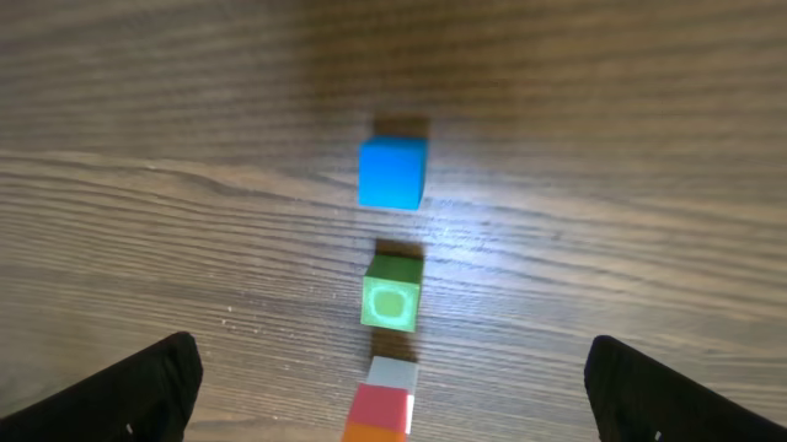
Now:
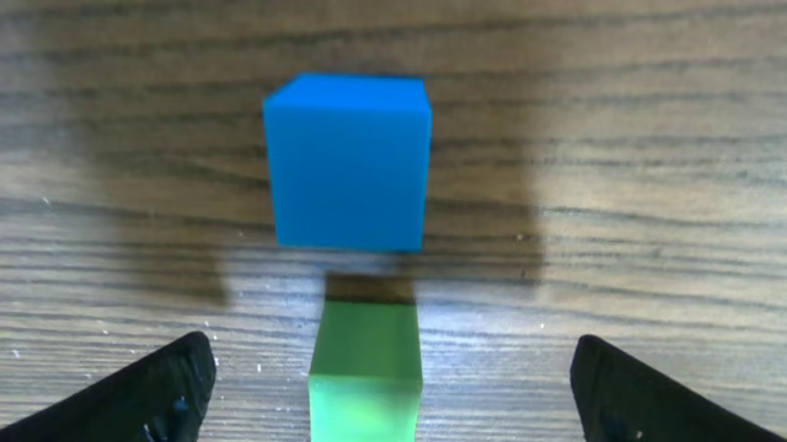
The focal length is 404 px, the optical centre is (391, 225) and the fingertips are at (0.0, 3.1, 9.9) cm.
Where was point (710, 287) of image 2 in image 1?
[593, 261]
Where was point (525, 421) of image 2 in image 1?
[493, 352]
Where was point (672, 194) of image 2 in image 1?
[558, 203]
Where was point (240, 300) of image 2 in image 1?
[331, 250]
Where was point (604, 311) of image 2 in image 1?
[532, 273]
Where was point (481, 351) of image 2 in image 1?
[462, 295]
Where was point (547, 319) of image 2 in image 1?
[499, 276]
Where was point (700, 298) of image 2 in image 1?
[589, 269]
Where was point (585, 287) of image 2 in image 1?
[520, 256]
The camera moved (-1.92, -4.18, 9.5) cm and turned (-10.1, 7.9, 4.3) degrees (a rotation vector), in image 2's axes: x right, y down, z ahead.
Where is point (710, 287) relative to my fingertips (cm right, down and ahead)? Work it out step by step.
Same point in image 1: (593, 261)
Lens distortion: small
Corrected for the turn = (593, 261) rotated by (10.1, -7.9, -4.3) degrees = (527, 177)
Disparity in x = 527 - 710 = -183 px
Pixels from centre = 527 - 391 = 136 px
Depth = (focal length × move right - pixels from centre × move ahead) / disparity = (404 × (-1.92) - 136 × 9.5) / (-183) = (-775.68 - 1292) / (-183) = -2067.68 / (-183) = 11.3 cm
Right of the camera = (x - centre x) × depth / focal length = (710 - 391) × 11.3 / 404 = 8.9 cm
Down from the camera = (y - centre y) × depth / focal length = (287 - 225) × 11.3 / 404 = 1.7 cm
From the fingertips = (right, down, depth) - fingertips = (8.9, 1.7, 11.3) - (0.0, 3.1, 9.9) = (8.9, -1.4, 1.4) cm
Between the fingers? no
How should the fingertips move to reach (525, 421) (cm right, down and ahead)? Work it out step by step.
Same point in image 1: (493, 352)
Lens distortion: small
Corrected for the turn = (493, 352) rotated by (10.1, -7.9, -4.3) degrees = (439, 270)
Disparity in y = 270 - 421 = -151 px
Pixels from centre = 270 - 225 = 45 px
Depth = (focal length × move down - pixels from centre × move ahead) / disparity = (404 × (-4.18) - 45 × 9.5) / (-151) = (-1688.72 - 427.5) / (-151) = -2116.22 / (-151) = 14.0 cm
Right of the camera = (x - centre x) × depth / focal length = (525 - 391) × 14.0 / 404 = 4.6 cm
Down from the camera = (y - centre y) × depth / focal length = (421 - 225) × 14.0 / 404 = 6.8 cm
From the fingertips = (right, down, depth) - fingertips = (4.6, 6.8, 14.0) - (0.0, 3.1, 9.9) = (4.6, 3.7, 4.1) cm
Between the fingers? no
